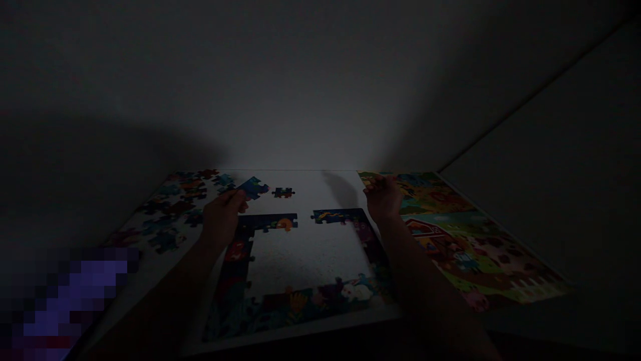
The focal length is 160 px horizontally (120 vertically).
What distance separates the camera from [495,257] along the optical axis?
350 millimetres

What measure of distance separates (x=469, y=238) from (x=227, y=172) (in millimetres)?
697

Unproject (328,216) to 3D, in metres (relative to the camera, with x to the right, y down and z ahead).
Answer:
(0.027, 0.115, 0.384)

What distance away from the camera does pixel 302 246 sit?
12.56 inches

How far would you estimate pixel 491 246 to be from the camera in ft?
1.218

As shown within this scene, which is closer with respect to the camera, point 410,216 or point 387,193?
point 387,193

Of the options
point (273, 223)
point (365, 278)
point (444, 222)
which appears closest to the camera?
point (365, 278)

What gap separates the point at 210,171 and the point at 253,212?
245 millimetres

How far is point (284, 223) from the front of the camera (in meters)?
0.356

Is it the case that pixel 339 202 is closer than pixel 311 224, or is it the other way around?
pixel 311 224

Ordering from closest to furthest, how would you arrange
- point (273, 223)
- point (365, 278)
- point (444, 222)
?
1. point (365, 278)
2. point (273, 223)
3. point (444, 222)

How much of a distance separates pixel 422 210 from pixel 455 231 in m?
0.093

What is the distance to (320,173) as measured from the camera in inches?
20.83

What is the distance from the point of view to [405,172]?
0.566m

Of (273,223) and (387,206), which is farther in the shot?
(273,223)

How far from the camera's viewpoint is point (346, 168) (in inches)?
21.80

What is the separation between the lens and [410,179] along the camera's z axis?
557mm

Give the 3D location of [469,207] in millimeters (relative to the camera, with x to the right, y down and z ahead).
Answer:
(464, 108, 477)

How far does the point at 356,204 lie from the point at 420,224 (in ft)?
0.560

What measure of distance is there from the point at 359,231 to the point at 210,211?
1.009 ft

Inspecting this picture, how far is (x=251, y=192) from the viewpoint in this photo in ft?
1.004

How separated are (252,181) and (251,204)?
113mm

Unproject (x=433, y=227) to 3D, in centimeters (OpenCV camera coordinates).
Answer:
(29.2, 15.7, 39.5)
